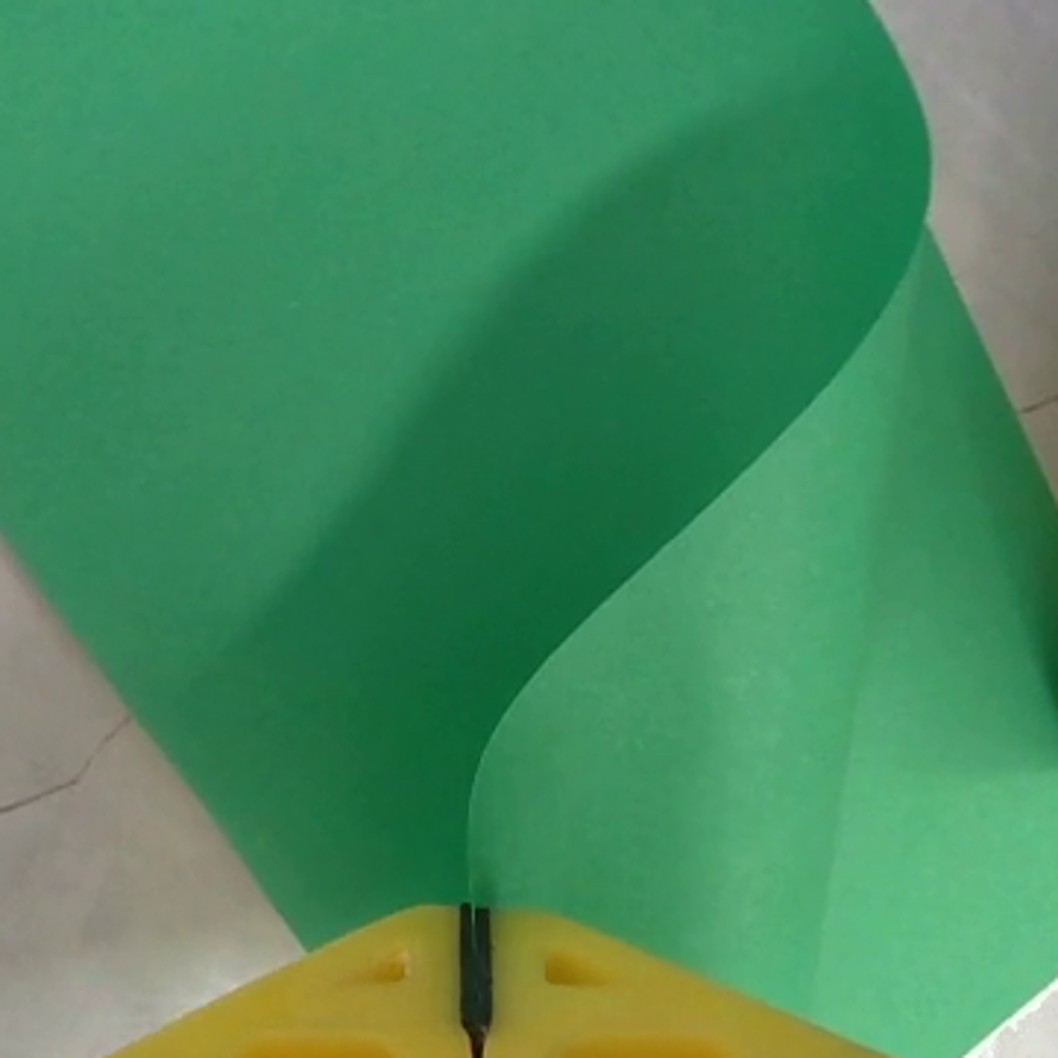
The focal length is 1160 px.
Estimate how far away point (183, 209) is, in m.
0.10
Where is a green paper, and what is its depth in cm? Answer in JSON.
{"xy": [385, 247], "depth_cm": 10.7}
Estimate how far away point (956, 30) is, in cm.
12.1
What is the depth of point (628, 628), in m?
0.12
